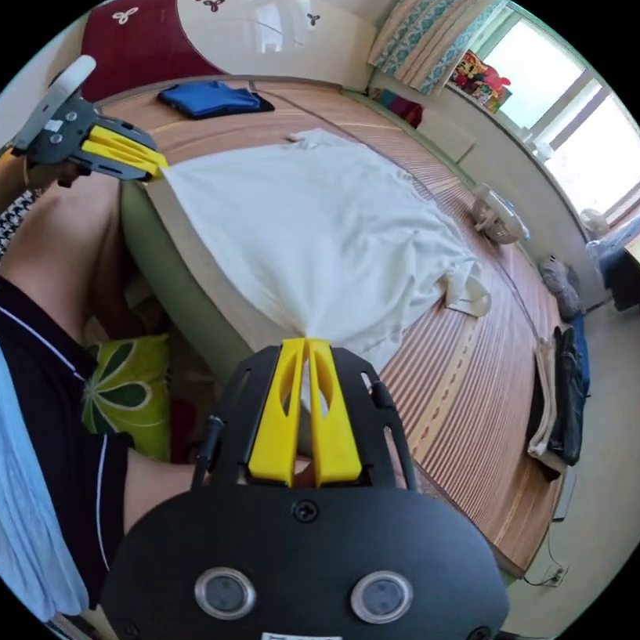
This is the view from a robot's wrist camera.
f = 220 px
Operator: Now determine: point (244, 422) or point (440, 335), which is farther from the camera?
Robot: point (440, 335)
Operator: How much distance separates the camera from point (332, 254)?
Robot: about 36.3 cm
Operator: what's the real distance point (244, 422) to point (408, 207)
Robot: about 61.6 cm
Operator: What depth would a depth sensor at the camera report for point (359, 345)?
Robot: about 29.9 cm
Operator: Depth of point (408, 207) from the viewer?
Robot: about 51.7 cm
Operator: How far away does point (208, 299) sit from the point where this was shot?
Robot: about 29.5 cm
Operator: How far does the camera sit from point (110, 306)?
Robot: about 39.6 cm
